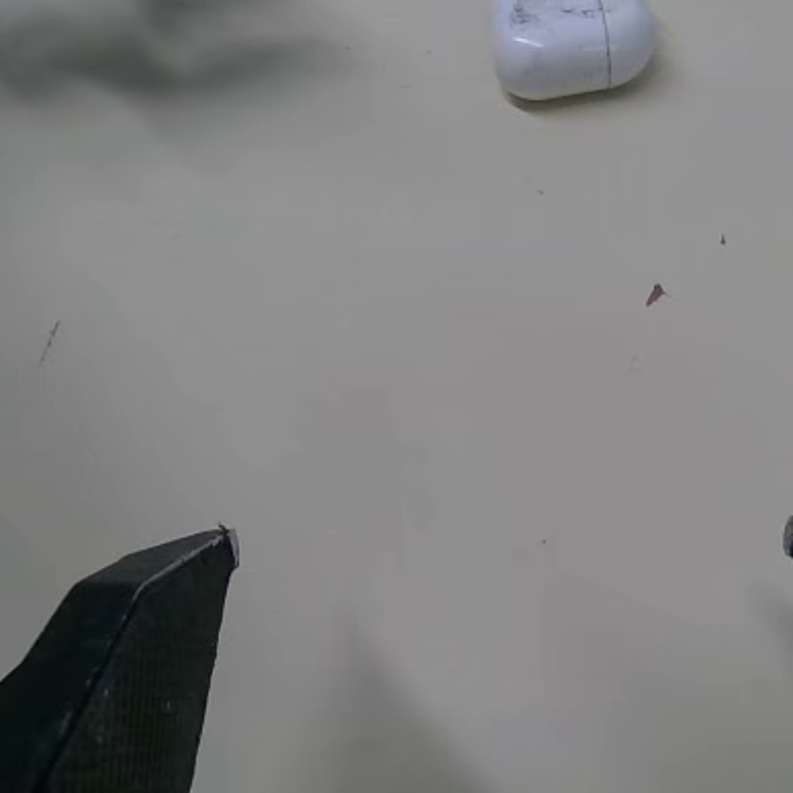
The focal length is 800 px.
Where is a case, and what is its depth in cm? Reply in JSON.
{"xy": [573, 33], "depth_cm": 21.9}
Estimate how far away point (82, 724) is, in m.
0.061
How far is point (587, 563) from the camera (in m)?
0.144
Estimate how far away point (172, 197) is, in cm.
24.6
